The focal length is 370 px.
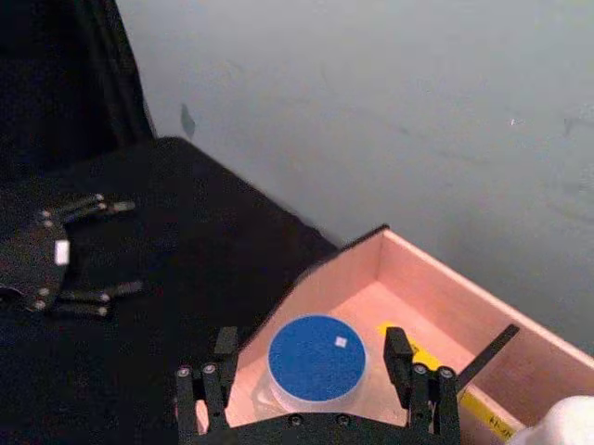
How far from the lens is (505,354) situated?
218 mm

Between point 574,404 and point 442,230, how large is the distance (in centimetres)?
23.1

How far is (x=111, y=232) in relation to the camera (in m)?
0.52

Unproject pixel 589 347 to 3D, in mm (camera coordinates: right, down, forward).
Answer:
(226, 96, 278)

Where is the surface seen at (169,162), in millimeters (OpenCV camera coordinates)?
(-231, -111, 673)

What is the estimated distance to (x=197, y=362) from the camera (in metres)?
0.35

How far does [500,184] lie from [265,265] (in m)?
0.27

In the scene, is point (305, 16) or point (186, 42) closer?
point (305, 16)

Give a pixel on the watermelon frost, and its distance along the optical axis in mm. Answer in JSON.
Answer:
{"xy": [316, 361], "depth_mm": 192}

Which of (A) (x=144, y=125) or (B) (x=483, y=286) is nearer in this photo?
(B) (x=483, y=286)

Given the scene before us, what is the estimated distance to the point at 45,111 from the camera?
75.5 cm

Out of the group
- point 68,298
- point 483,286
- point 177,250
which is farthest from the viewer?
point 177,250

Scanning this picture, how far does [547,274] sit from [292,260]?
26.6cm

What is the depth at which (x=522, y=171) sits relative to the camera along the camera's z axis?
0.851 feet

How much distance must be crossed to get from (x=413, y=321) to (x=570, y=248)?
0.397 ft

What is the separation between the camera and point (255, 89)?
1.576ft

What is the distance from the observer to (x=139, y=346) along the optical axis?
0.37 metres

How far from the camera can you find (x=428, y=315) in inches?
10.80
